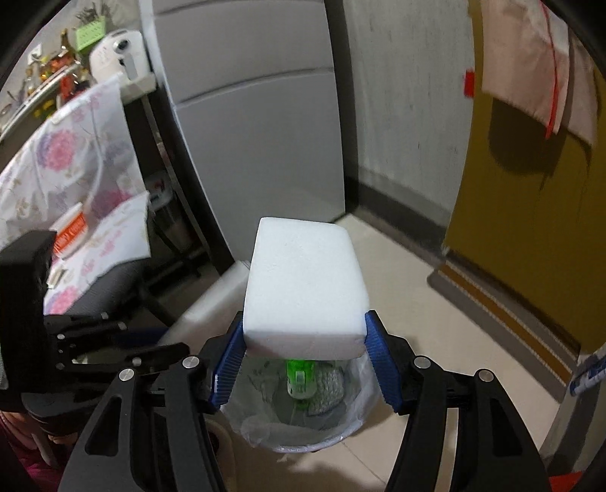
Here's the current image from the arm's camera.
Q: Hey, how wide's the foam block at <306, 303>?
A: 6.7 cm.
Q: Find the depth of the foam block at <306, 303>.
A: 11.8 cm.
